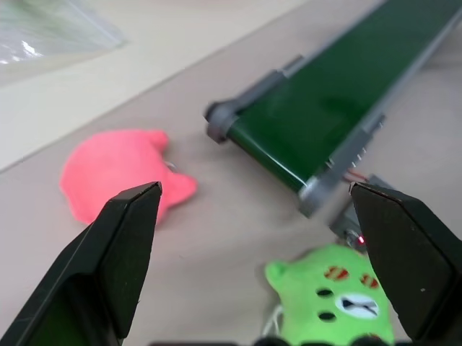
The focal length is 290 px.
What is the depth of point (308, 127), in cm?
23.8
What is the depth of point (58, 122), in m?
0.279
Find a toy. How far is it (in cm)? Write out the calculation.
Location: (114, 161)
Opposite edges: (61, 178), (180, 173)
Span in pixels = √((180 − 61)² + (178 − 173)²) = 119 px
True span ≈ 8.7 cm
Depth = focal length × true span ÷ span in pixels = 290 × 8.7 ÷ 119 = 21.2 cm
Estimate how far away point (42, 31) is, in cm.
34.2
